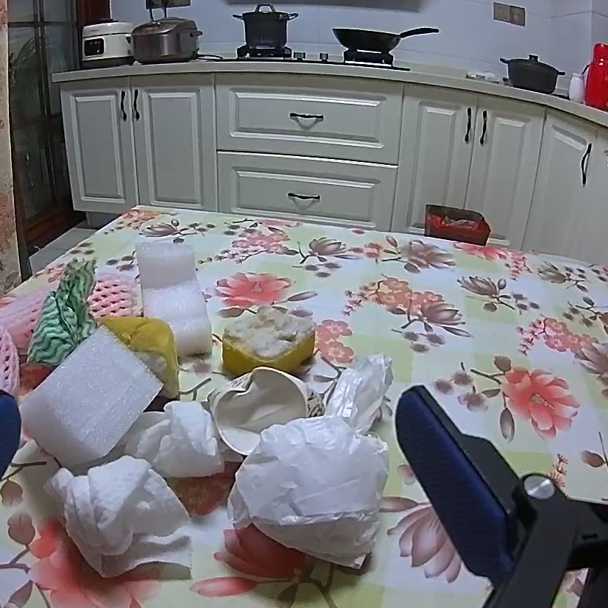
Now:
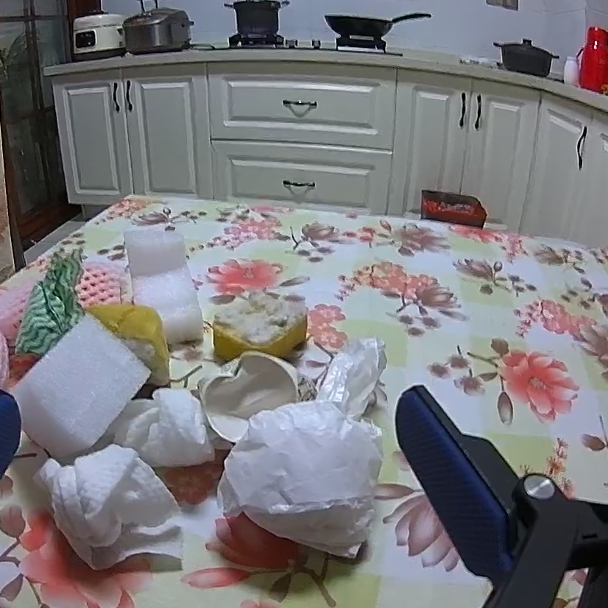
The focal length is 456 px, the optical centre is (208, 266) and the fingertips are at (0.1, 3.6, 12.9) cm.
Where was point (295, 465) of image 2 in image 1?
[305, 478]
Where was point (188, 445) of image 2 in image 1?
[199, 457]
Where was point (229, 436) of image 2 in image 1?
[240, 448]
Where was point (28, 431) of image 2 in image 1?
[37, 439]
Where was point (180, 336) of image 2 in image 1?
[190, 349]
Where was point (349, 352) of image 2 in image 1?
[357, 368]
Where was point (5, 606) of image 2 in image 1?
out of view
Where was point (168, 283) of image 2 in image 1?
[178, 295]
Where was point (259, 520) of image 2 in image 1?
[268, 531]
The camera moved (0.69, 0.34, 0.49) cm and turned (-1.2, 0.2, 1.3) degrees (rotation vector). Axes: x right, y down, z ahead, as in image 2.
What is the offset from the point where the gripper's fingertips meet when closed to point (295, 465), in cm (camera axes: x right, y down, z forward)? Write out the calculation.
Match in image 1: (305, 478)
Lens distortion: too large to triangulate
Depth ≈ 18.4 cm
Right of the camera ≈ 3.8 cm
Down from the camera ≈ 8.7 cm
Offset = (right, down, depth) - fingertips = (3.8, 8.7, 18.4) - (0.1, 3.6, 12.9) = (3.7, 5.1, 5.5) cm
Between the fingers? no
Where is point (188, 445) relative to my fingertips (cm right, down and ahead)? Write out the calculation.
Match in image 1: (199, 457)
Lens distortion: small
With the camera's turn undone = (199, 457) rotated by (1.2, -0.2, -1.3) degrees = (202, 446)
Shift in x = 202 - 188 = 14 px
Pixels from centre = 202 - 208 = -6 px
Depth = (focal length * move right - pixels from centre * move ahead) / shift = (456 * 0.69 - (-6) * 0.49) / 14 = (314.64 - (-2.94)) / 14 = 317.58 / 14 = 22.7 cm
Right of the camera ≈ -1.1 cm
Down from the camera ≈ 9.4 cm
Offset = (right, down, depth) - fingertips = (-1.1, 9.4, 22.7) - (0.1, 3.6, 12.9) = (-1.2, 5.8, 9.8) cm
Between the fingers? no
